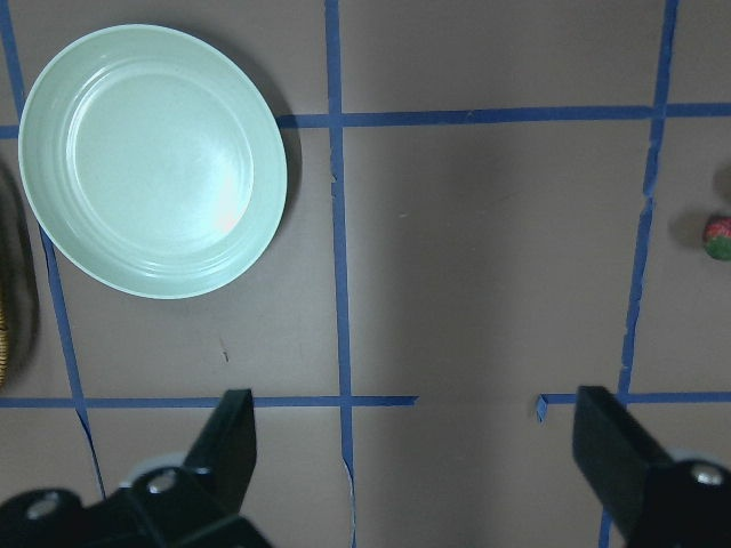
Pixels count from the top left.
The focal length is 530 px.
Operator: Less than 8 in between the lens and the spot at [197, 373]?
Robot: nope
Operator: I want to know how far the spot at [15, 159] is from the camera. Round it. Reply in plain English.
Robot: Relative to the camera, the spot at [15, 159] sits at a depth of 16 in.
Operator: What's the camera's distance to the spot at [684, 386]? Round it. Reply in plain English.
Robot: The estimated depth of the spot at [684, 386] from the camera is 18 in.
Operator: If I'm looking through this camera, how far away is the spot at [359, 194]? Round it. Reply in plain English.
Robot: From the viewpoint of this photo, the spot at [359, 194] is 16 in away.
Operator: Could you work out the distance between the spot at [629, 199] and the spot at [141, 381]? Round it. Reply in plain English.
Robot: The distance separating the spot at [629, 199] and the spot at [141, 381] is roughly 17 in.
